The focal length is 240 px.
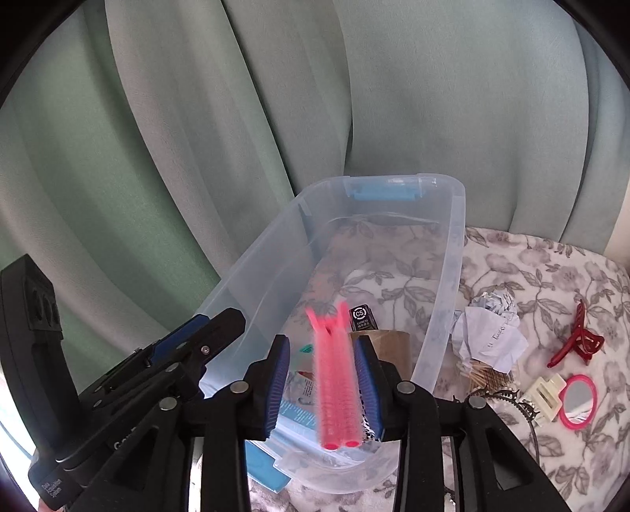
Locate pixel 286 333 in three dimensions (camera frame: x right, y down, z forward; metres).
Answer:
(-0.050, 0.087, 0.367)

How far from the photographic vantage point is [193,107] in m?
0.23

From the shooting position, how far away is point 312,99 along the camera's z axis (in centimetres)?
28.3

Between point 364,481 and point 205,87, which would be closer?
point 364,481

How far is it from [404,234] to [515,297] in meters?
0.19

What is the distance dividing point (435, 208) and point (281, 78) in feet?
0.90

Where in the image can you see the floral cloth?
(551,276)

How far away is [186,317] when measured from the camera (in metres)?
0.38

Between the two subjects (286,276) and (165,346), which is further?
(286,276)

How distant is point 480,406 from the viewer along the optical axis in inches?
2.37

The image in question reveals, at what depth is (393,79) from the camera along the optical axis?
0.21 metres

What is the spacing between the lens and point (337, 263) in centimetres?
42.2

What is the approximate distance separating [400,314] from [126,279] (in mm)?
414

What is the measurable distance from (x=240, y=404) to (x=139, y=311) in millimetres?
249

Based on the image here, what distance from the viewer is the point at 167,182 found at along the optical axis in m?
0.23

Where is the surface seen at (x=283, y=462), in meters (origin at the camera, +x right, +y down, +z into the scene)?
(-0.019, 0.098, 0.099)

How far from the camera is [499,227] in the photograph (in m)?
0.33

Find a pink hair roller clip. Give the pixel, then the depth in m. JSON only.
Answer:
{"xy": [338, 378], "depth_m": 0.106}

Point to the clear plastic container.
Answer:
(445,284)

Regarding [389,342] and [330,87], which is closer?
[389,342]
